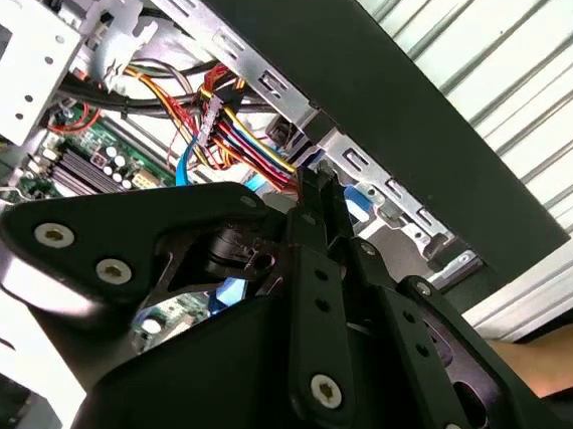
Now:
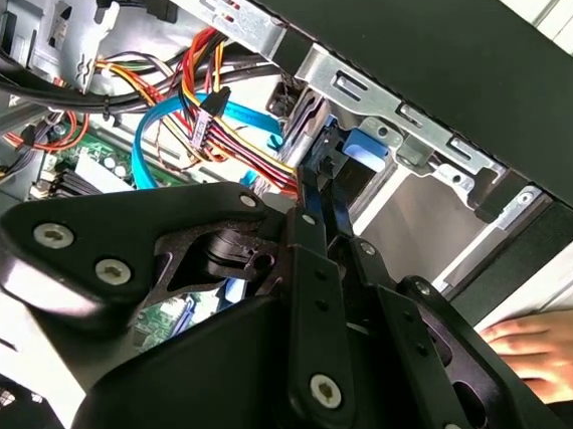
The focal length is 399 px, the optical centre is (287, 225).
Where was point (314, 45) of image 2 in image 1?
[335, 127]
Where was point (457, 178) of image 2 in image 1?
[419, 234]
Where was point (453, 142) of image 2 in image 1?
[421, 211]
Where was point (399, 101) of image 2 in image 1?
[389, 177]
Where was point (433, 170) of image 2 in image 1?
[402, 225]
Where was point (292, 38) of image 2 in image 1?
[320, 119]
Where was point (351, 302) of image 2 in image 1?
on the gripper
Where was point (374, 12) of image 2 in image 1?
[384, 116]
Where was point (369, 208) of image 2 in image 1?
hidden
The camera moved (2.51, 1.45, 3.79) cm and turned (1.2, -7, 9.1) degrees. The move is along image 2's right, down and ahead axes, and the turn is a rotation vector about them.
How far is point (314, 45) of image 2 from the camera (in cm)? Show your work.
In image 1: (335, 127)
Lens distortion: small
Corrected for the turn = (335, 127) rotated by (-1.2, 7, -9.1) degrees = (369, 124)
Shift in y = 124 - 45 = 79 px
Pixels from centre = 124 - 225 = -101 px
Depth = (focal length * move down - pixels from centre * move ahead) / shift = (399 * 1.45 - (-101) * 3.79) / 79 = (578.55 - (-382.79)) / 79 = 961.34 / 79 = 12.2 cm
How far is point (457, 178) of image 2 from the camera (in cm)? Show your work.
In image 1: (419, 234)
Lens distortion: small
Corrected for the turn = (419, 234) rotated by (-1.2, 7, -9.1) degrees = (476, 217)
Shift in y = 217 - 178 = 39 px
Pixels from centre = 217 - 225 = -8 px
Depth = (focal length * move down - pixels from centre * move ahead) / shift = (399 * 1.45 - (-8) * 3.79) / 39 = (578.55 - (-30.32)) / 39 = 608.87 / 39 = 15.6 cm
